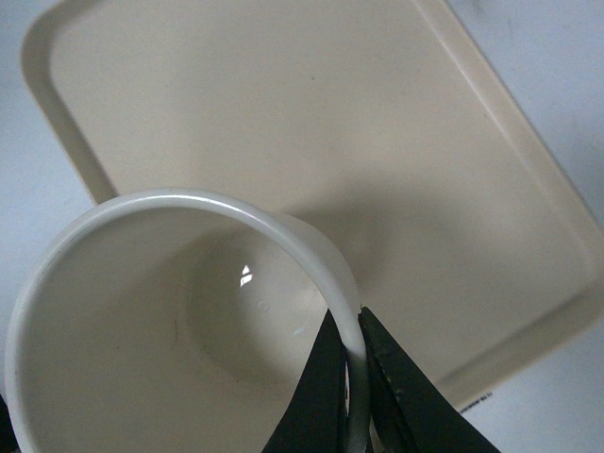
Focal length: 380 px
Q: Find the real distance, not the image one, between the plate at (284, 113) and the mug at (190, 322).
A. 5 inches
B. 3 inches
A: A
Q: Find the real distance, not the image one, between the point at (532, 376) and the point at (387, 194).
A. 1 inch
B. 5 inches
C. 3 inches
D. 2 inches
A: B
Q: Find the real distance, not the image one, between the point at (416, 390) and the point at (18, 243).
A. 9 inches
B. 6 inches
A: A
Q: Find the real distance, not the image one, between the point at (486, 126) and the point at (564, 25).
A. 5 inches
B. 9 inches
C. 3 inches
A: C
